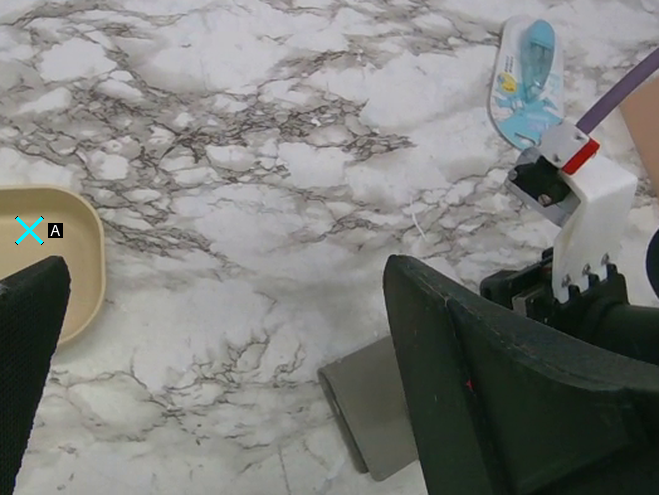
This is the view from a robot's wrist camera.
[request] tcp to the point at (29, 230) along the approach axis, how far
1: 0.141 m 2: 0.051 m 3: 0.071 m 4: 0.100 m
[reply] 1
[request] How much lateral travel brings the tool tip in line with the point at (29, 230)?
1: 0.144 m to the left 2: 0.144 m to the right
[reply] 1
